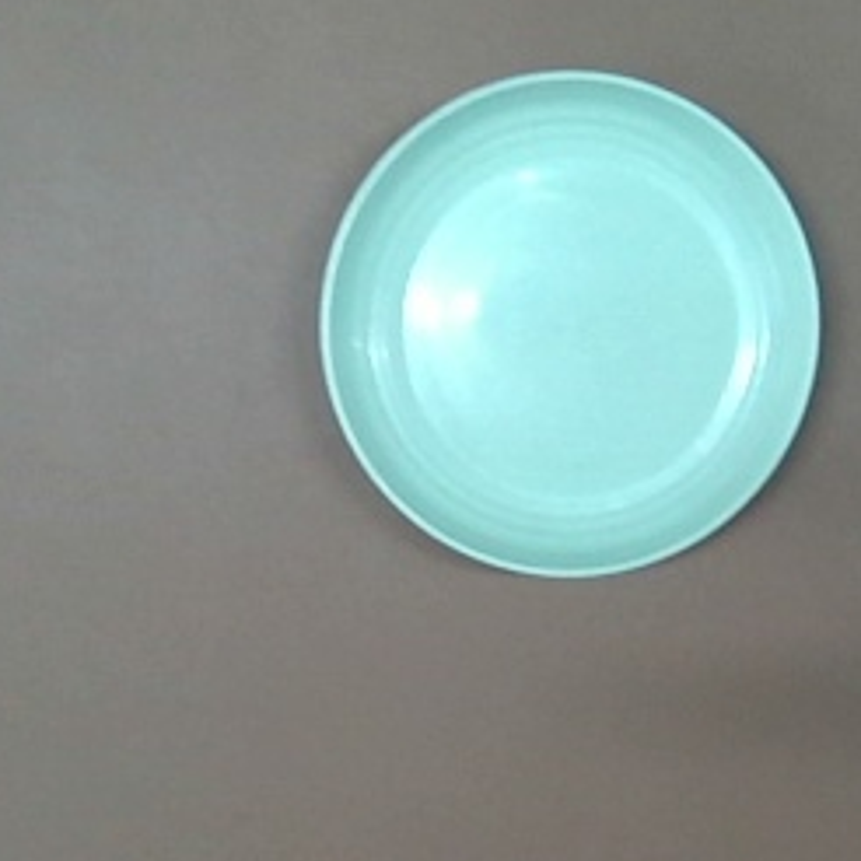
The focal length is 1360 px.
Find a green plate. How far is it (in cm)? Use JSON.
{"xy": [568, 281], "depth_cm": 56.1}
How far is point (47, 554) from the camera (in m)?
0.591
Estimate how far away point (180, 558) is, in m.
0.590
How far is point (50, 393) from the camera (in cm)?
58.0
